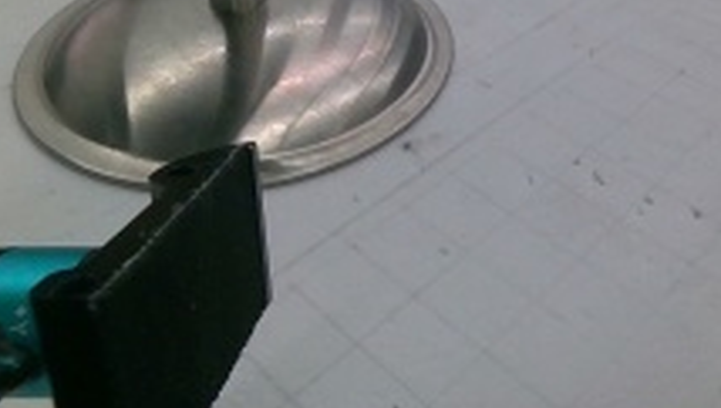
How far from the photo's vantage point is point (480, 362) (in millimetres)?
175

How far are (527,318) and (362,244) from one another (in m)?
0.049

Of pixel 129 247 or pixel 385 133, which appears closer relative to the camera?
pixel 129 247

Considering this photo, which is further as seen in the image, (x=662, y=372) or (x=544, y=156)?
(x=544, y=156)

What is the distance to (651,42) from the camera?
0.266m

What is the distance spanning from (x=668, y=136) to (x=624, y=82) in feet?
0.102

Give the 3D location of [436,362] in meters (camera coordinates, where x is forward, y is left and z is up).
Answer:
(0.176, -0.019, -0.037)

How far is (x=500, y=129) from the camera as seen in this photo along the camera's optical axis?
0.770 ft

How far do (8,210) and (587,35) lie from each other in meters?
0.202

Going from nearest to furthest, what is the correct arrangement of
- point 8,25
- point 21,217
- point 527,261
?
1. point 527,261
2. point 21,217
3. point 8,25

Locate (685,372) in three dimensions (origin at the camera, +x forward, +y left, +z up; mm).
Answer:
(168, -78, -41)

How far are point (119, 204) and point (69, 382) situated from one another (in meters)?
0.159

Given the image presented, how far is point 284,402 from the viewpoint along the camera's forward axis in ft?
0.566

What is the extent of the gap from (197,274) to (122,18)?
22.6 cm

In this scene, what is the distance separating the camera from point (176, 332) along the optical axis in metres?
0.078

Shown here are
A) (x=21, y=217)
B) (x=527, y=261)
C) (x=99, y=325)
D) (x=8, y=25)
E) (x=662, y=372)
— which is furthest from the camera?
(x=8, y=25)

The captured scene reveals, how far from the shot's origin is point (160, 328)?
7.5 cm

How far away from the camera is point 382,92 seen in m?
0.246

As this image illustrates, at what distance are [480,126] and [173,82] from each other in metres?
0.102

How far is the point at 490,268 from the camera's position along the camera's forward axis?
19.5 cm

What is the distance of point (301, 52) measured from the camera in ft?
0.862

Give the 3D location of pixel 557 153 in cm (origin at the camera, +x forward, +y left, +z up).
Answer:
(22.5, -6.3, 1.6)

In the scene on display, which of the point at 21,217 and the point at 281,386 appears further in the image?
the point at 21,217
